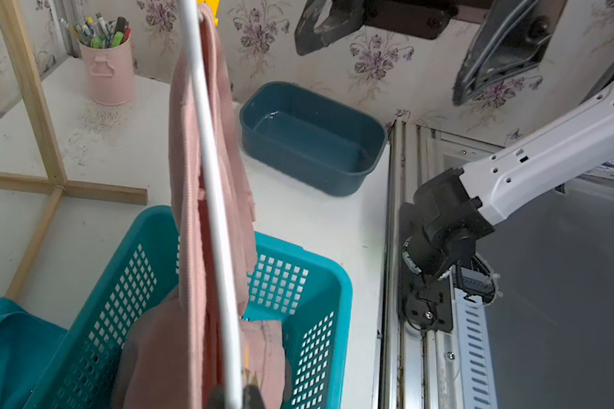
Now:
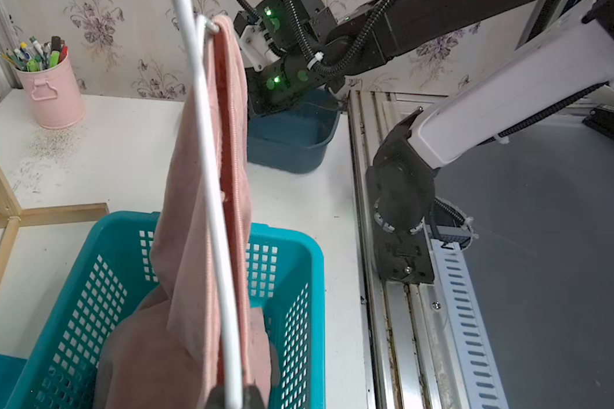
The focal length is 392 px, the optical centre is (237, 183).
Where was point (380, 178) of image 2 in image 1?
[415, 216]
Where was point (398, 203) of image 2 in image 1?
[430, 246]
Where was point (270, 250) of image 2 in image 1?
[301, 271]
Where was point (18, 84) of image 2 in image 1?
[75, 53]
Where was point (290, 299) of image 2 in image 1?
[311, 322]
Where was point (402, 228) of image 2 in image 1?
[428, 271]
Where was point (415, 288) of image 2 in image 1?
[432, 334]
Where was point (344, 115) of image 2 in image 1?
[387, 145]
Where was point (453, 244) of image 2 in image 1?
[476, 298]
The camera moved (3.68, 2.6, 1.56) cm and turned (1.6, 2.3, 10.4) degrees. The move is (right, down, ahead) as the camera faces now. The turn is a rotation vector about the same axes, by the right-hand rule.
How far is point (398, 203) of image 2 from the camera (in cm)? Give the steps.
Match in image 1: (430, 246)
Lens distortion: small
Without the rotation = (430, 246) rotated by (-1.6, -2.3, -10.4) degrees = (421, 222)
Disparity in x = 421 - 398 = 23 px
Pixels from centre = 421 - 237 = 184 px
Depth = (focal length * move right - pixels from centre * move ahead) / disparity = (392 * 3.68 - 184 * 1.56) / 23 = (1442.56 - 287.04) / 23 = 1155.52 / 23 = 50.2 cm
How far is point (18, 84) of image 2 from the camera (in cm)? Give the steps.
Match in image 1: (75, 53)
Lens distortion: small, but non-square pixels can throw off triangulation
Depth: about 86.6 cm
